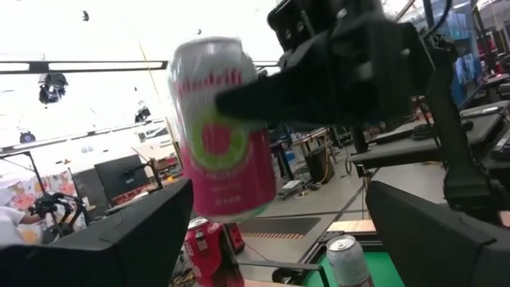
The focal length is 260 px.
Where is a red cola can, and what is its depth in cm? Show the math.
Location: (215, 266)
Endpoints: (190, 262), (231, 248)
Size in pixels = √((231 - 190)² + (262 - 248)²) = 43 px
Real size ≈ 6.1 cm
Distance = focal length · real size / size in pixels = 260 · 6.1 / 43 = 36.9 cm
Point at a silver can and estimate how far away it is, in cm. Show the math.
Location: (346, 258)
Endpoints: (333, 269), (364, 258)
Size in pixels = √((364 - 333)² + (269 - 258)²) = 33 px
Real size ≈ 5.8 cm
Distance = focal length · real size / size in pixels = 260 · 5.8 / 33 = 45.7 cm
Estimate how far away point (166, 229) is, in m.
0.082
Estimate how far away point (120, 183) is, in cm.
291.8
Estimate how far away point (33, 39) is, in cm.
265.9
